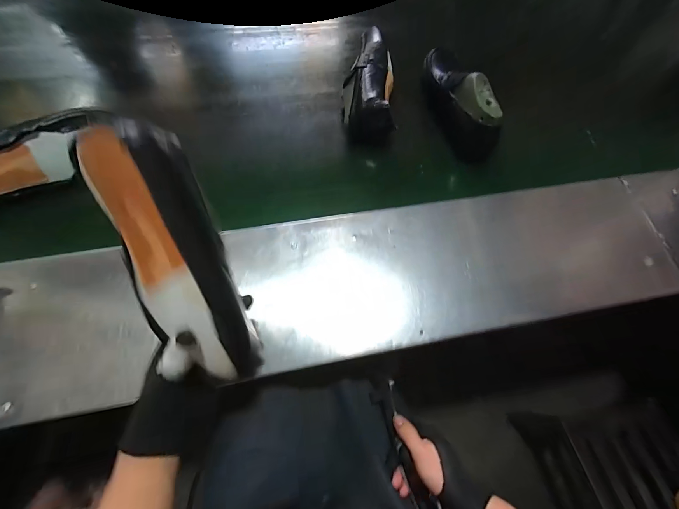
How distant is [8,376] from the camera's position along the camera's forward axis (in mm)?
364

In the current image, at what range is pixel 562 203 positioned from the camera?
673mm

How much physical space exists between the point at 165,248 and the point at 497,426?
1.224 meters

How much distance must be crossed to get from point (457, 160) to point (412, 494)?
1.953 ft

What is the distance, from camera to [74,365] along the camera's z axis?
0.381 metres

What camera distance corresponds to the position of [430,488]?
37.4cm

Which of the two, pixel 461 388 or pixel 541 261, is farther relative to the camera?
pixel 461 388

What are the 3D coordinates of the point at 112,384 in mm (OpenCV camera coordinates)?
(-295, 170, 392)

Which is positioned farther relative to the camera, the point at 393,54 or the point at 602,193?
the point at 393,54

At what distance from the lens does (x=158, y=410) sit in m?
0.305

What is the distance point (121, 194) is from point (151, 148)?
0.155 feet

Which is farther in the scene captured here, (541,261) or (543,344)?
(543,344)

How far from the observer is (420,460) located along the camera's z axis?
39.1 centimetres

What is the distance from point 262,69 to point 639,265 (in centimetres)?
86.8

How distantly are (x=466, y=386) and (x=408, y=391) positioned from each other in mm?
215

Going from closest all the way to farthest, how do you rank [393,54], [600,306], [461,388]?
[600,306] < [461,388] < [393,54]

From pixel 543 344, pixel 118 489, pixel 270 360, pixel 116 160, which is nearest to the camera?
pixel 116 160

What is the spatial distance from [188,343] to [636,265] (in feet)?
2.487

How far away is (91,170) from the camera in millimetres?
261

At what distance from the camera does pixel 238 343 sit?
0.299m

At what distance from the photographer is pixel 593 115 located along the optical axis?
2.776 ft

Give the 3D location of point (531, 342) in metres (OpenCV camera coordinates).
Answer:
(0.655, 0.300, 1.028)

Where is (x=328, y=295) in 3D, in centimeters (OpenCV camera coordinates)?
(-1.8, 6.4, 46.8)
